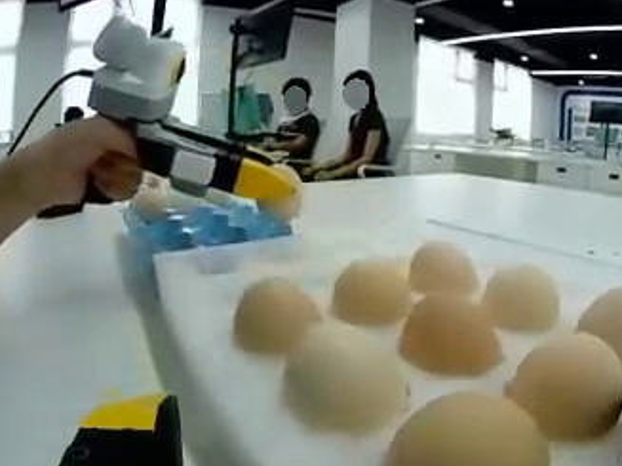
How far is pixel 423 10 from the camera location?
463.8 centimetres

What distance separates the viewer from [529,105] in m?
5.24

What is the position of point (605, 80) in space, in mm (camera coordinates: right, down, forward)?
(4489, -2410, 4691)

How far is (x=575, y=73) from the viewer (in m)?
4.86

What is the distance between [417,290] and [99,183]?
0.26m

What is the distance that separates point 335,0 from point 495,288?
5.22m

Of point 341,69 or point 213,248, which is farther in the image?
point 341,69

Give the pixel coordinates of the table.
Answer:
(377, 208)

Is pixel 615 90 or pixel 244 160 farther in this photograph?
pixel 615 90

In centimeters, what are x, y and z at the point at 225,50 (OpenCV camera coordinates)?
(-113.3, -217.2, 448.4)

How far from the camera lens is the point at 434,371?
0.14 metres

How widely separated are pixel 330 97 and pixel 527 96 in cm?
306.4

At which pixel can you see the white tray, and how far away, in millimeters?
[210,347], 166 millimeters

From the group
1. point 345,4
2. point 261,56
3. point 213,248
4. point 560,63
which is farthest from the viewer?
point 560,63

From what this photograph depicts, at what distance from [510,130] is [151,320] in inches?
242.27

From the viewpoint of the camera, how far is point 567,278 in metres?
0.30

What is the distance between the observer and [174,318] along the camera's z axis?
200 mm

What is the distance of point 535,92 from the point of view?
5.20m

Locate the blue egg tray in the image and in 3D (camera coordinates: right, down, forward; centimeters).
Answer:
[198,225], at (-10.0, -0.6, 34.7)

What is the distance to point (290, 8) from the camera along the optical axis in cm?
169.8
